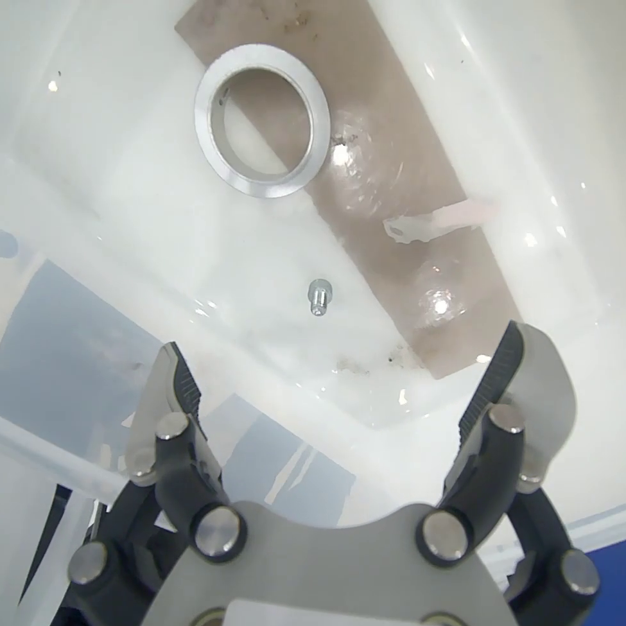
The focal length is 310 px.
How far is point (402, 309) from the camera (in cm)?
17.4
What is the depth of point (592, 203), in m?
0.144
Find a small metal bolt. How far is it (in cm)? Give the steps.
Pixel: (319, 295)
Opposite edges: (320, 278), (320, 316)
Apparent size = 316 - 278 = 38 px
Real size ≈ 2.0 cm
Distance from the camera = focal length * real size / apparent size = 310 * 2.0 / 38 = 16.3 cm
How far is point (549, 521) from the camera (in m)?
0.074
